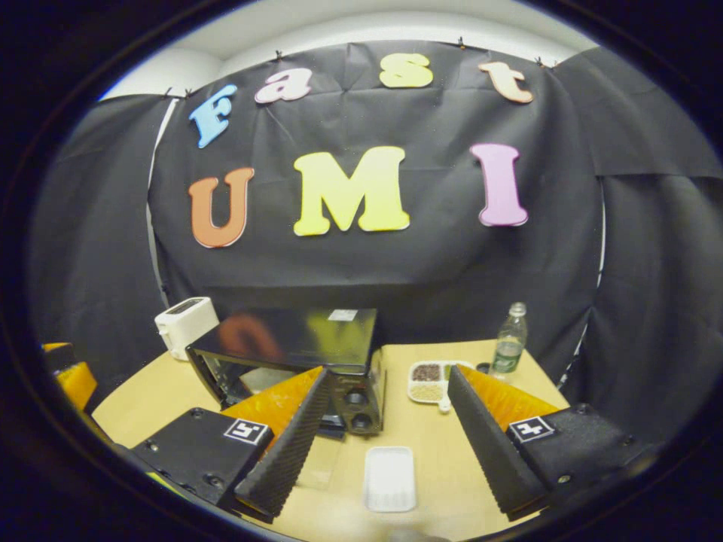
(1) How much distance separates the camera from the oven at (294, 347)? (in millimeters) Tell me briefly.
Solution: From where the picture was taken, the oven at (294, 347) is about 351 mm away.
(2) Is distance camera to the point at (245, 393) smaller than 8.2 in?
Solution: No.
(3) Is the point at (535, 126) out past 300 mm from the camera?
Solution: Yes.
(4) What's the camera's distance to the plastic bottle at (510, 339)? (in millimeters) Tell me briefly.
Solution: In this image, the depth of the plastic bottle at (510, 339) is roughly 381 mm.
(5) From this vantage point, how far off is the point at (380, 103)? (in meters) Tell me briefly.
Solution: Along the camera's viewing axis, the point at (380, 103) is 0.595 m out.
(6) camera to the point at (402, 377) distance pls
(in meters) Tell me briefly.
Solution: The z-distance from the camera to the point at (402, 377) is 0.492 m.
